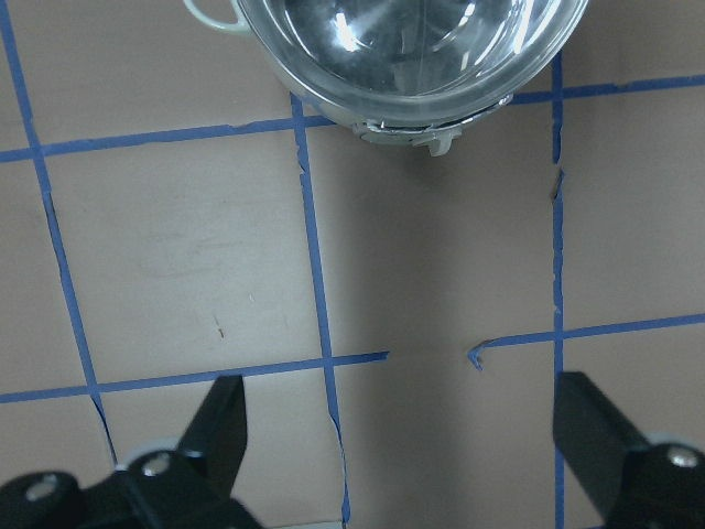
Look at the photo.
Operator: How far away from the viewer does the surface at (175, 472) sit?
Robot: Around 9.8 cm.
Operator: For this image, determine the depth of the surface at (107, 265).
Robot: Maybe 49.5 cm.
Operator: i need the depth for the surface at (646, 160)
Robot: 49.1 cm.
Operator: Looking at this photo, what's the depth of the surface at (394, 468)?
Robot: That's 56.0 cm.
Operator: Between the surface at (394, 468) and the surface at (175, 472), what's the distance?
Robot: Around 50.3 cm, point to point.
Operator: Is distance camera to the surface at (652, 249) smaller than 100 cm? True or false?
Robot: True.
